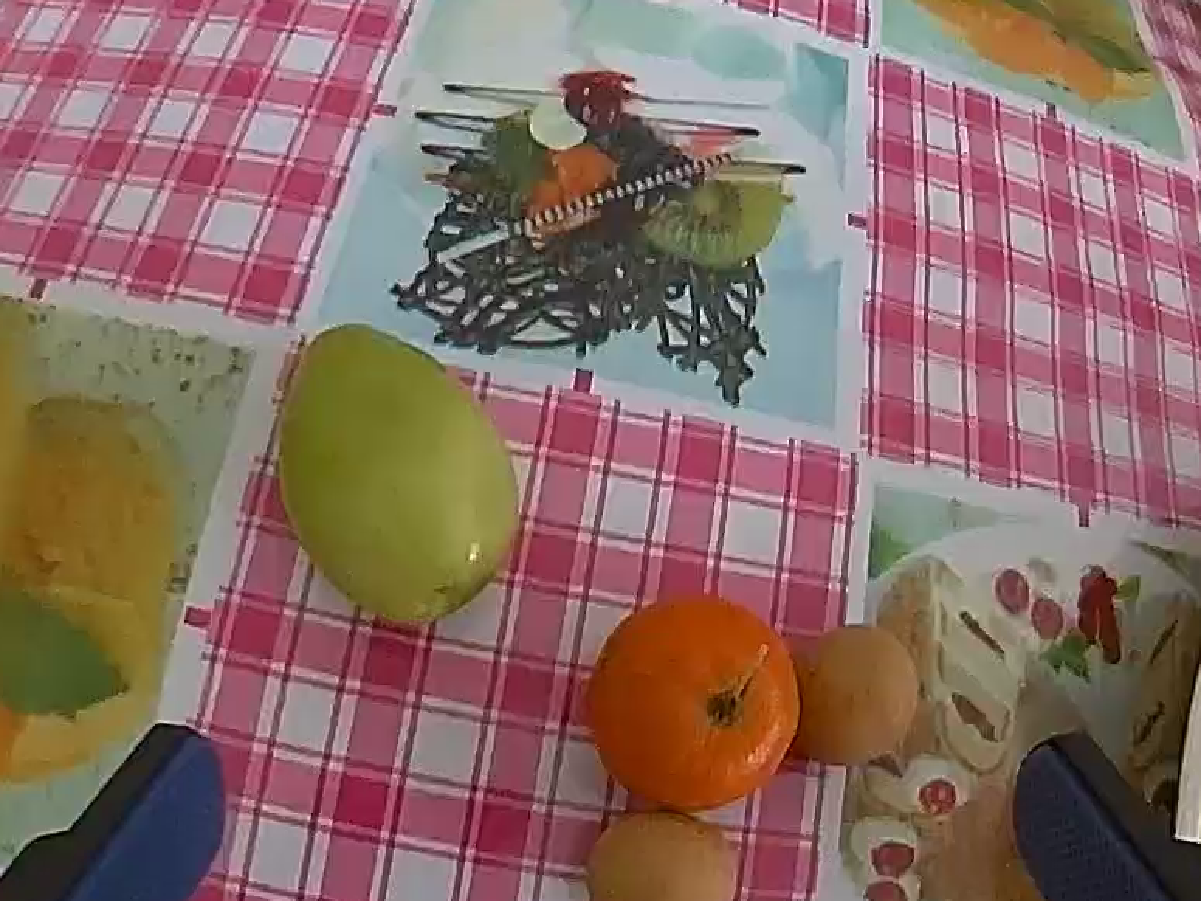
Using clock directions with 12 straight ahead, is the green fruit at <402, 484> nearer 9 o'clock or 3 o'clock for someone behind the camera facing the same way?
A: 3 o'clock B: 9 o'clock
B

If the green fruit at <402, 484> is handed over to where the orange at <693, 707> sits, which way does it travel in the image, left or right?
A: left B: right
B

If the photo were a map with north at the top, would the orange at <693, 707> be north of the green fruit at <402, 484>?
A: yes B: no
B

